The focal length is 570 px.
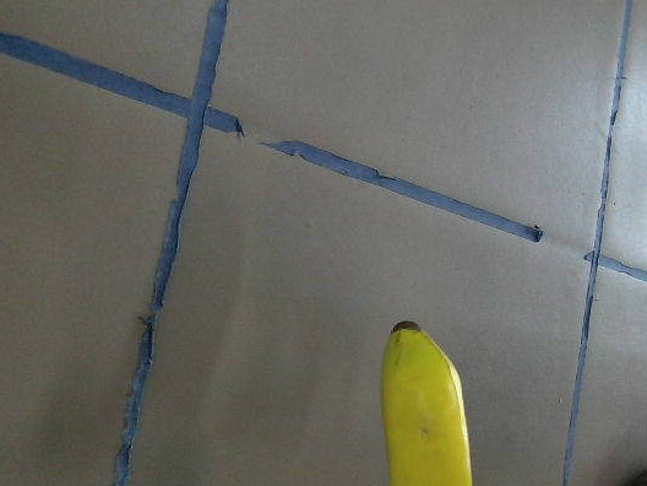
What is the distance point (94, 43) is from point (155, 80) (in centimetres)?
3.1

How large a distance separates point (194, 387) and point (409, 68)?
0.25m

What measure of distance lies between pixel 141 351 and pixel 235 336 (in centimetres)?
5.1

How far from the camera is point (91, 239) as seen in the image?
272 millimetres

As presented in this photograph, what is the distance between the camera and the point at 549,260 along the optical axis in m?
0.48

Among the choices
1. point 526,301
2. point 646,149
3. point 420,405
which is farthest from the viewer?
point 646,149

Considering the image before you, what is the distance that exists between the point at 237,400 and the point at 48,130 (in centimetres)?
16.6

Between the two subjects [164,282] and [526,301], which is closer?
[164,282]

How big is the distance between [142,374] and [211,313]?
46mm

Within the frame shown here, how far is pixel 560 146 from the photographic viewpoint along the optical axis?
486mm

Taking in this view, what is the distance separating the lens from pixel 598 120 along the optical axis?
1.705 ft

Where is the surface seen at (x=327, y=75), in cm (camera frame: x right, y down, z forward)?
(0.3, -10.1, 34.8)

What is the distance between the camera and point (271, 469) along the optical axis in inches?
12.86

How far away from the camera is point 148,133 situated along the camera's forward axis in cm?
28.7

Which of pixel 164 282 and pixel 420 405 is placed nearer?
pixel 420 405

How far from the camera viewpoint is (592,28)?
0.51m

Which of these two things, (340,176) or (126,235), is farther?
(340,176)

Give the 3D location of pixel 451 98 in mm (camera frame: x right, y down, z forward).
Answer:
(92, -103, 409)

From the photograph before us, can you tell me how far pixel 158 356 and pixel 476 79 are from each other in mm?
297

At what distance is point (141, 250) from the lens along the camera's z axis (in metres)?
0.28

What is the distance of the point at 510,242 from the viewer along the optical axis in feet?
1.47

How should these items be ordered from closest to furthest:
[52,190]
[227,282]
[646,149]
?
[52,190] → [227,282] → [646,149]

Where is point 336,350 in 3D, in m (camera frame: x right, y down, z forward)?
(0.008, 0.067, 0.352)
